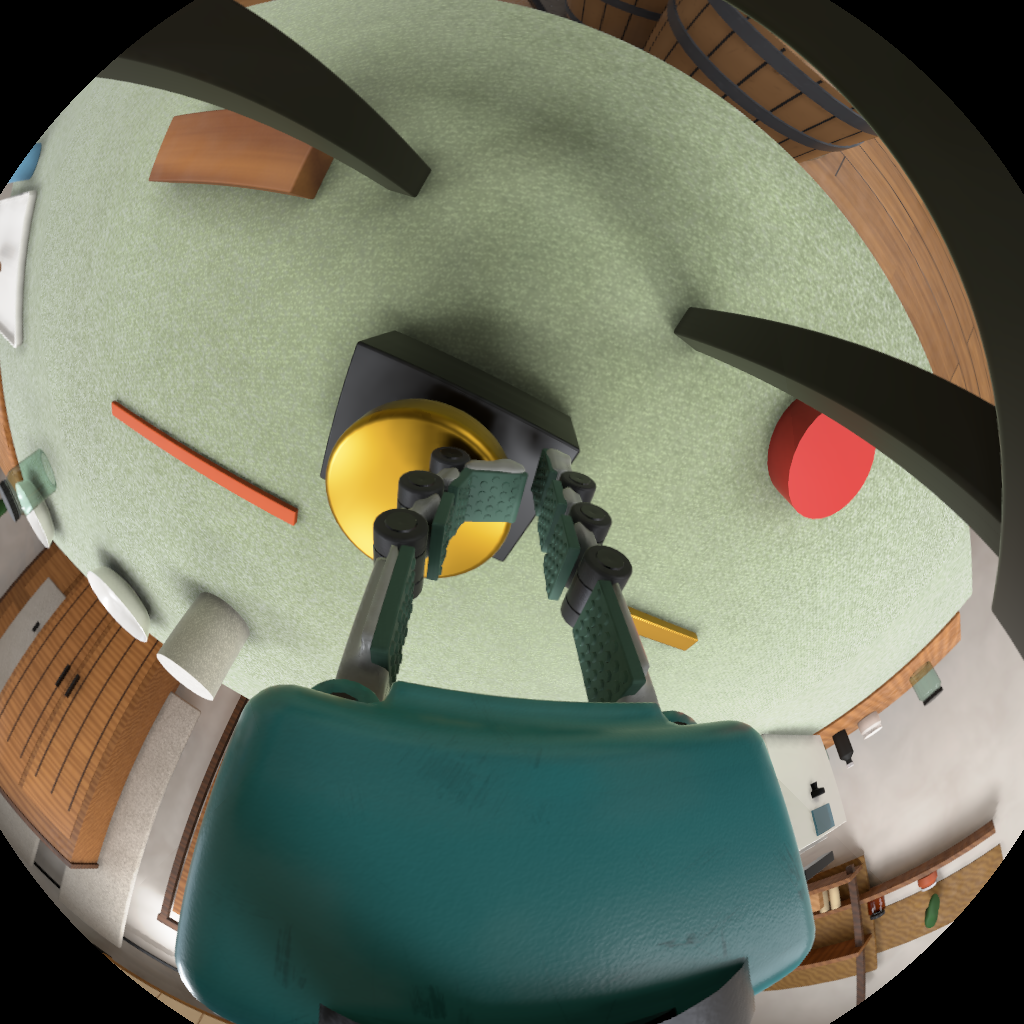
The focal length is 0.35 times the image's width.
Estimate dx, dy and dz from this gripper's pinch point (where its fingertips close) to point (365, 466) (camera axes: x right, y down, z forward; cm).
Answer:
(-6.2, -0.8, -0.3)

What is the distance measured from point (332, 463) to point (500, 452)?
0.245ft

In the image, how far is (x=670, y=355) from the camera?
20.2cm

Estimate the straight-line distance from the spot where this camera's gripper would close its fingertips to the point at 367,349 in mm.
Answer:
100

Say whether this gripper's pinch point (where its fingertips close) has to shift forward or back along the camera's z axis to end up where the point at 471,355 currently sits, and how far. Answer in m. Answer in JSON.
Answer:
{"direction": "forward", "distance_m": 0.063}

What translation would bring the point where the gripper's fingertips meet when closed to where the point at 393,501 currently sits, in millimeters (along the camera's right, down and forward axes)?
(-51, 7, 6)

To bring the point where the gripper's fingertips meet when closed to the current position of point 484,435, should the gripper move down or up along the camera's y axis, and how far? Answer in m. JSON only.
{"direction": "up", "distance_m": 0.019}

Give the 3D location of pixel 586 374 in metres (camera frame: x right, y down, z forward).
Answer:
(0.047, -0.087, 0.214)

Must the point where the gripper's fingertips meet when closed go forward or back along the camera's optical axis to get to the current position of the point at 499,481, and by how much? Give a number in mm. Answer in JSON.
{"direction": "back", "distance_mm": 18}

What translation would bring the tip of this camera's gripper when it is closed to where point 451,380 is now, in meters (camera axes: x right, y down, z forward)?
(-0.029, -0.054, 0.023)

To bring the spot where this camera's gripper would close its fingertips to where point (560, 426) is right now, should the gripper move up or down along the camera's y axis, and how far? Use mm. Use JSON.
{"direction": "up", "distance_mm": 36}

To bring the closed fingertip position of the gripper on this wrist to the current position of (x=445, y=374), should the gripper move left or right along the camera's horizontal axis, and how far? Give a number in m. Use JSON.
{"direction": "left", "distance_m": 0.033}

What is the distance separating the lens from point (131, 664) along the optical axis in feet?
4.30

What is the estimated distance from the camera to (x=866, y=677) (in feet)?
1.52

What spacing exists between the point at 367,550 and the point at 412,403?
0.257ft

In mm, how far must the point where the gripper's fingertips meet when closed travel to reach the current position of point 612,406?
116

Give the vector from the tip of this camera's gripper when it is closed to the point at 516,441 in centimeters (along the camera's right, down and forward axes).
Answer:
(0.3, -2.4, 3.5)

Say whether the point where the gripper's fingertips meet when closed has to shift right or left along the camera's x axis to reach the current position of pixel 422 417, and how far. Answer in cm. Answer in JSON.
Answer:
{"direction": "left", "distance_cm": 3.3}

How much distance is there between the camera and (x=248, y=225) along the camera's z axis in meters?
0.15

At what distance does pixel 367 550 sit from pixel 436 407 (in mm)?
81
